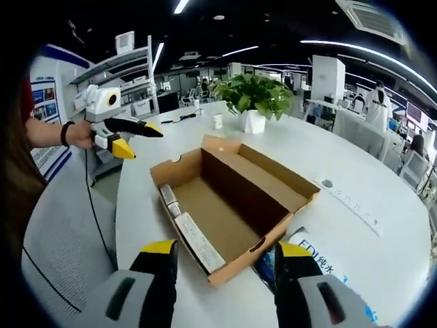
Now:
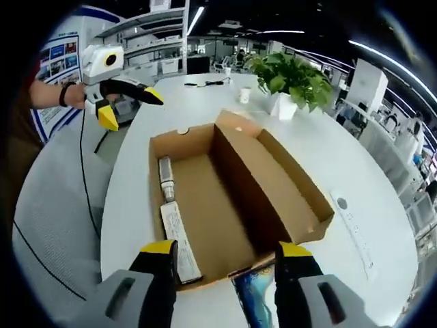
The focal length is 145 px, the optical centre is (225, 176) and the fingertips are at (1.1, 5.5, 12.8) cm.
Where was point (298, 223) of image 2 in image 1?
[292, 203]
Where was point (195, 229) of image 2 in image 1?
[210, 228]
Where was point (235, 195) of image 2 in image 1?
[232, 202]
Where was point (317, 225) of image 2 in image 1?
[305, 201]
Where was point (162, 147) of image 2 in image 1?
[161, 176]
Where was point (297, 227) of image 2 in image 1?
[291, 205]
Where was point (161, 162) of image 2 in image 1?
[162, 189]
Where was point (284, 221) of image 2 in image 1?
[281, 203]
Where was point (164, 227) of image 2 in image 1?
[182, 234]
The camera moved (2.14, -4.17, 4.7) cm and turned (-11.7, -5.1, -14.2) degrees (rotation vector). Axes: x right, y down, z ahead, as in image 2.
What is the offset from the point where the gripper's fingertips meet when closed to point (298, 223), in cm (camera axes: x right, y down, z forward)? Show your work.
Match in image 1: (292, 203)
Lens distortion: too large to triangulate
Depth ≈ 19.5 cm
Right of the camera ≈ 11.3 cm
Down from the camera ≈ 7.4 cm
From the fingertips = (right, down, depth) − fingertips = (11.3, 7.4, 19.5) − (1.1, 5.5, 12.8) = (10.2, 1.9, 6.7) cm
Between the fingers? no
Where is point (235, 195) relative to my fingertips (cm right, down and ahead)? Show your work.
Match in image 1: (232, 202)
Lens distortion: small
Corrected for the turn = (232, 202) rotated by (11.7, 5.1, 14.2) degrees = (242, 175)
Parallax in y = 175 − 195 = -20 px
Pixels from centre = 175 − 176 = -1 px
Depth = (focal length × move down − pixels from centre × move ahead) ÷ parallax = (145 × (-4.17) − (-1) × 4.7) ÷ (-20) = (-604.65 − (-4.7)) ÷ (-20) = -599.95 ÷ (-20) = 30.0 cm
Right of the camera ≈ 2.0 cm
Down from the camera ≈ 4.1 cm
From the fingertips = (right, down, depth) − fingertips = (2.0, 4.1, 30.0) − (1.1, 5.5, 12.8) = (0.9, -1.4, 17.2) cm
Between the fingers? no
